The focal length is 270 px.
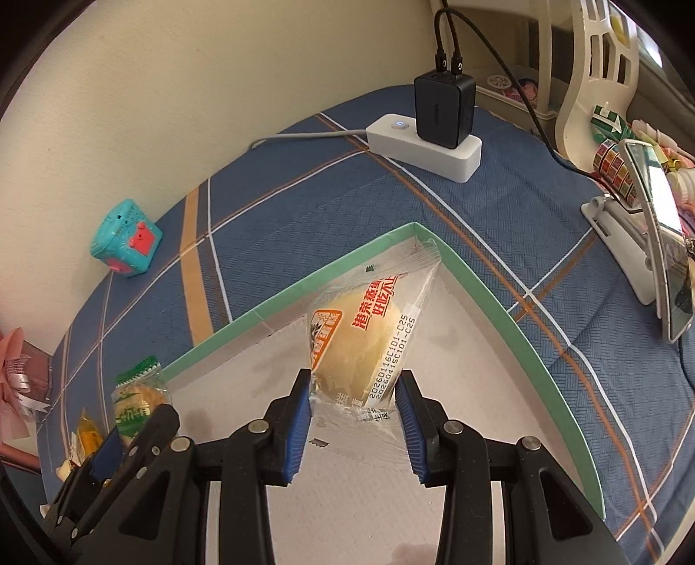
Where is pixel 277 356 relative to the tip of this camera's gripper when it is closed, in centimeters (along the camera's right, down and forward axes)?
(-5.3, -0.2, 5.0)

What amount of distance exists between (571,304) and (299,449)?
0.626ft

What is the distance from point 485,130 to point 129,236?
0.461 m

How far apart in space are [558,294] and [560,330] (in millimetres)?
28

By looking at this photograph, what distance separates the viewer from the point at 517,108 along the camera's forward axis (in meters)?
0.257

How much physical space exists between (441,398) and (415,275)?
0.079 m

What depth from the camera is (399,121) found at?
22.7 centimetres

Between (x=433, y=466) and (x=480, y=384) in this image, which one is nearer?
(x=433, y=466)

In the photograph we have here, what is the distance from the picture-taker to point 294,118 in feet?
1.095

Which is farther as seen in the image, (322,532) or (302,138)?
(302,138)

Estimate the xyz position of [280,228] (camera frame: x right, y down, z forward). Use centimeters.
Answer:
(-6.5, -7.1, 23.2)

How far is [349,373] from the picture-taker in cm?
10.5

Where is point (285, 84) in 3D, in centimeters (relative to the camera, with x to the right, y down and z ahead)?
(-9.9, -32.7, 28.4)

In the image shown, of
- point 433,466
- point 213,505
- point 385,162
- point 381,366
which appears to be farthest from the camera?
point 385,162

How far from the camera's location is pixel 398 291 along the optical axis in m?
0.108

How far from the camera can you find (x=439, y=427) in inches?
2.95

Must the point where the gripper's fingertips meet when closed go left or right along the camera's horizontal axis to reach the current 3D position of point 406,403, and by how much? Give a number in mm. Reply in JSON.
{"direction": "right", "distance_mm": 19}

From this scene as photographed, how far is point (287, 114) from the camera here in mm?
325

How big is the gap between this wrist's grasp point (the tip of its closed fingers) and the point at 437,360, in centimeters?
5.5

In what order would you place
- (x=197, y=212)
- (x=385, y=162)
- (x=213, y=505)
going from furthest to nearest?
1. (x=197, y=212)
2. (x=385, y=162)
3. (x=213, y=505)

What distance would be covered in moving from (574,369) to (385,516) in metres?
0.148

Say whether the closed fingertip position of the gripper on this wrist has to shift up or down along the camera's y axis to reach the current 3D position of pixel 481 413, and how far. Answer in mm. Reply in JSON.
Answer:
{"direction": "down", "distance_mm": 25}

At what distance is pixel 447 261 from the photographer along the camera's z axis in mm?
156

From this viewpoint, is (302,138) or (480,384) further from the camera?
(302,138)

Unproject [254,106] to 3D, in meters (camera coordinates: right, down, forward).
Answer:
(-0.143, -0.292, 0.291)

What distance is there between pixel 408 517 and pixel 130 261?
0.392 metres

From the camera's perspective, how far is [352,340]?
10.7 cm
